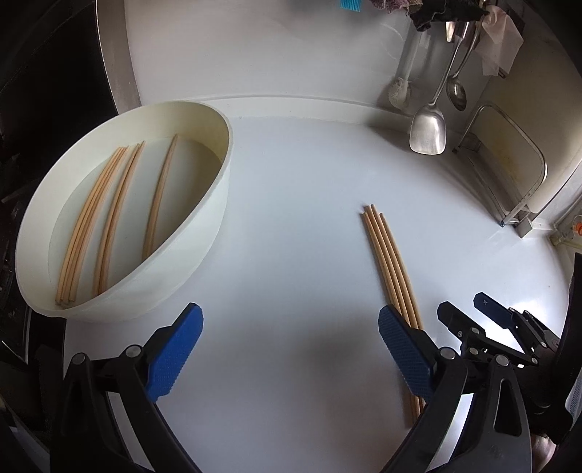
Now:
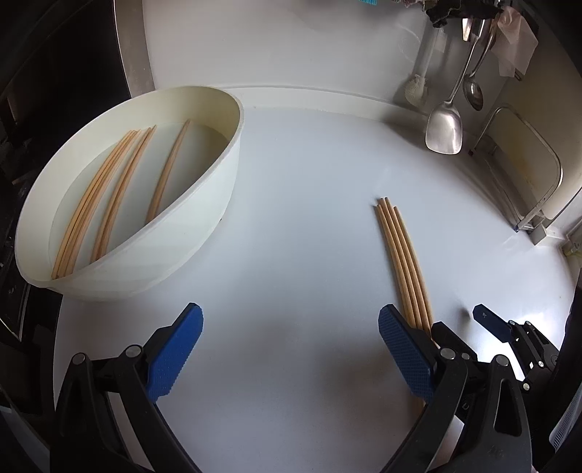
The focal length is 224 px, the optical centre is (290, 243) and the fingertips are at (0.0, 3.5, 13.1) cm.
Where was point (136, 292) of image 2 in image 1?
[141, 313]
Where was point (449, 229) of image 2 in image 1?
[433, 230]
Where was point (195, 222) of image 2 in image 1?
[195, 245]
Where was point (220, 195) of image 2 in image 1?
[216, 216]
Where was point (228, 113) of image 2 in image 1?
[216, 129]
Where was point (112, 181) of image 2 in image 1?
[107, 199]
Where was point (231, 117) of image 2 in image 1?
[220, 133]
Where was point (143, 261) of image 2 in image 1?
[149, 286]
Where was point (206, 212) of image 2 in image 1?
[203, 234]
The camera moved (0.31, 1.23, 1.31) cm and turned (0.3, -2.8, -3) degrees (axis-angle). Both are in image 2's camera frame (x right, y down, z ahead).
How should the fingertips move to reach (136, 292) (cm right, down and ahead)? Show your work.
Same point in image 1: (141, 313)
Lens distortion: large, but it mostly cancels out here
Corrected for the turn = (141, 313) rotated by (-0.3, 2.8, 3) degrees = (153, 305)
Shift in x = 153 − 136 = 17 px
Pixels from centre = 153 − 290 = -137 px
Depth = (focal length × move right − pixels from centre × move ahead) ÷ shift = (224 × 0.31 − (-137) × 1.31) ÷ 17 = (69.44 − (-179.47)) ÷ 17 = 248.91 ÷ 17 = 14.6 cm
Right of the camera ≈ -12.5 cm
Down from the camera ≈ 4.0 cm
From the fingertips = (right, down, depth) − fingertips = (-12.5, 4.0, 14.6) − (0.0, 3.5, 13.1) = (-12.5, 0.5, 1.5) cm
Is that point where the fingertips would close? no
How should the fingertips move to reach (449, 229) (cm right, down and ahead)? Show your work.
Same point in image 1: (433, 230)
Lens distortion: too large to triangulate
Estimated depth ≈ 22.5 cm
Right of the camera ≈ 19.5 cm
Down from the camera ≈ -1.7 cm
From the fingertips = (right, down, depth) − fingertips = (19.5, -1.7, 22.5) − (0.0, 3.5, 13.1) = (19.5, -5.2, 9.4) cm
Is that point where the fingertips would close? no
